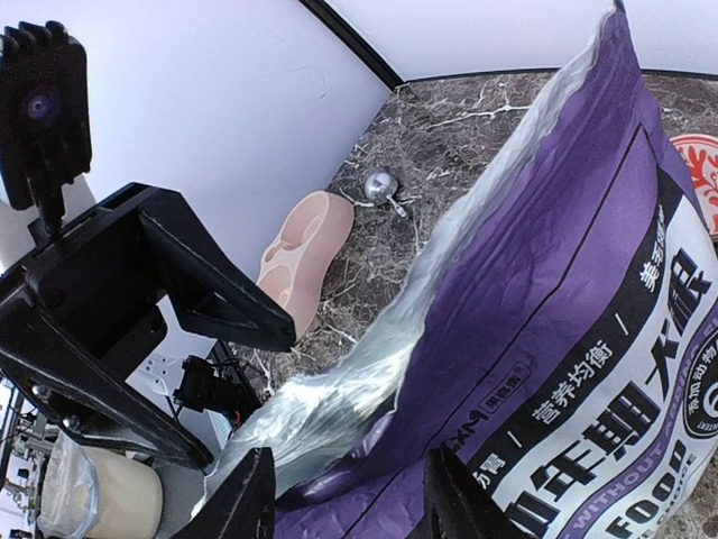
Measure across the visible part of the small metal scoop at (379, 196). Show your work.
Actual size ~ 4.5 cm
Endpoints: (369, 200), (395, 192)
Apparent size = sqrt((395 - 369)**2 + (200 - 192)**2) = 27 px
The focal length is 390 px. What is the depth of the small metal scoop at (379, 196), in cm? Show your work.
Depth = focal length * actual size / apparent size = 390 * 4.5 / 27 = 65.0 cm
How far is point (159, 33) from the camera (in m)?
0.580
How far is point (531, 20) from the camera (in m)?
0.456
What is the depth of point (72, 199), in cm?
12.8
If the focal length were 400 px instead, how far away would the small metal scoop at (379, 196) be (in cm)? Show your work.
Depth = focal length * actual size / apparent size = 400 * 4.5 / 27 = 66.7 cm
